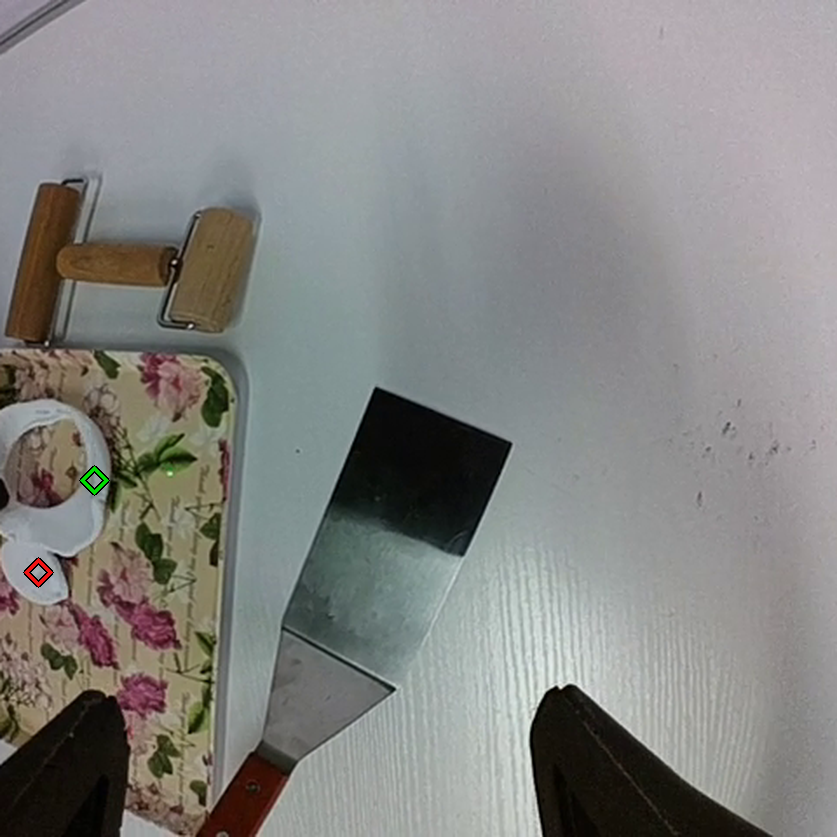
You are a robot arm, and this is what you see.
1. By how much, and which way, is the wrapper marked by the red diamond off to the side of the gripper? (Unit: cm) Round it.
left 19 cm
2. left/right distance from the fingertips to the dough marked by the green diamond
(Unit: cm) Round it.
left 14 cm
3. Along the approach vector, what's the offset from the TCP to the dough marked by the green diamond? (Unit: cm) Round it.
roughly 22 cm
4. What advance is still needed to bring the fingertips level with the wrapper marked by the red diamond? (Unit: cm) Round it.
roughly 21 cm
